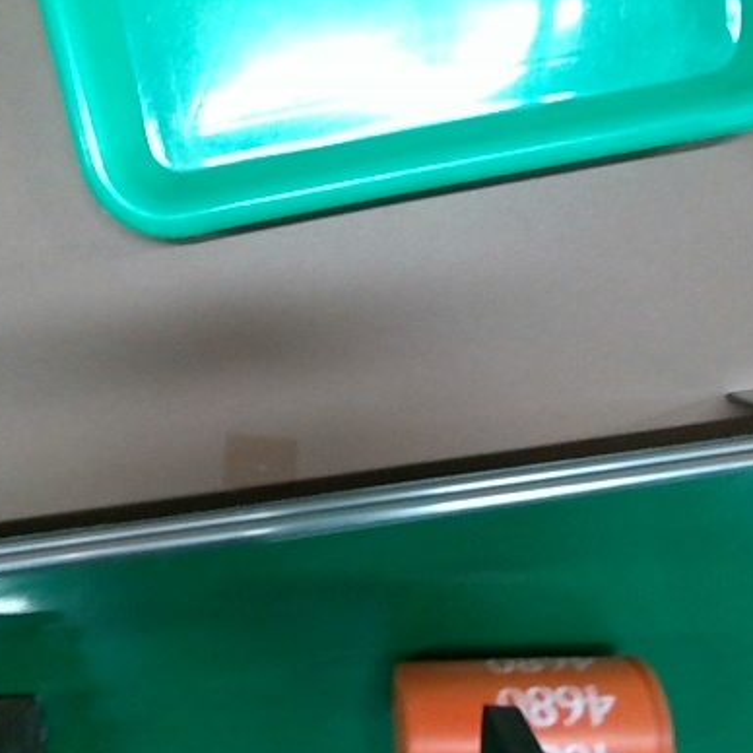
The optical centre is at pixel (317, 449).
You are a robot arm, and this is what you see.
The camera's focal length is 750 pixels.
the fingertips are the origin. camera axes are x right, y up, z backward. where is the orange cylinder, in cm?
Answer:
[9.6, -2.0, -6.5]
